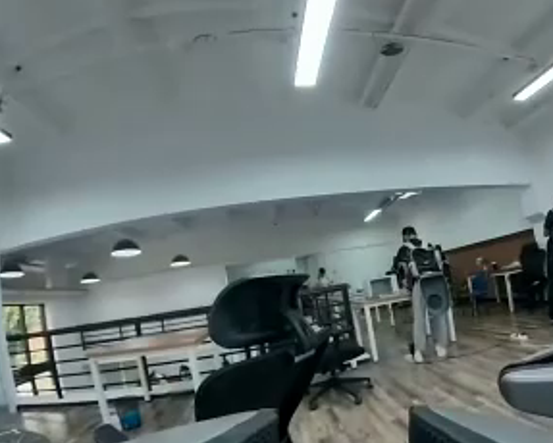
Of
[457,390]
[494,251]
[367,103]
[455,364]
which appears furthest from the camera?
[494,251]

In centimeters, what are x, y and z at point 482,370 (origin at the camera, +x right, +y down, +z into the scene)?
(178.8, 129.7, 191.9)

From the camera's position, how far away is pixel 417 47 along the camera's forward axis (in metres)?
2.89

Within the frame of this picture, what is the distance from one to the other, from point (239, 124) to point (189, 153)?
717 mm

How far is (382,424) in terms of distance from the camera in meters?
1.55

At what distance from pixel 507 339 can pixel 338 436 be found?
8.166 feet

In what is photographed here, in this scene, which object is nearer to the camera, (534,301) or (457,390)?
(457,390)

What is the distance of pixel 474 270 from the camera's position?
460.0 cm

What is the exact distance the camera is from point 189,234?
15.803 ft

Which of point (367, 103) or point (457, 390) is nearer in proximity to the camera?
point (457, 390)

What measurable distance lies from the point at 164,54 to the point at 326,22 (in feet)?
6.58

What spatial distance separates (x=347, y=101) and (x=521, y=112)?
9.495 feet

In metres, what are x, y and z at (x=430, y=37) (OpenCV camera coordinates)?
(1.459, -1.957, 2.517)

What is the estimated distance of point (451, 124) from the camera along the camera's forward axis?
3.88 metres

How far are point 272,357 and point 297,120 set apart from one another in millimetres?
3597

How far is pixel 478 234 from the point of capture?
4478 mm

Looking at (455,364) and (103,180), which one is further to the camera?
(103,180)

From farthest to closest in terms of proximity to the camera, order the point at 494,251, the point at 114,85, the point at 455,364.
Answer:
1. the point at 494,251
2. the point at 114,85
3. the point at 455,364

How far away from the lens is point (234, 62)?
10.832 feet

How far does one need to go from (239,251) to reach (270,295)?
4095mm

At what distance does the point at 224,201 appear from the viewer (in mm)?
3518

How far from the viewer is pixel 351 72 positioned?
342.2 centimetres

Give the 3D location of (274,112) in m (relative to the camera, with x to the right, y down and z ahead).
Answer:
(-0.052, -1.426, 3.811)
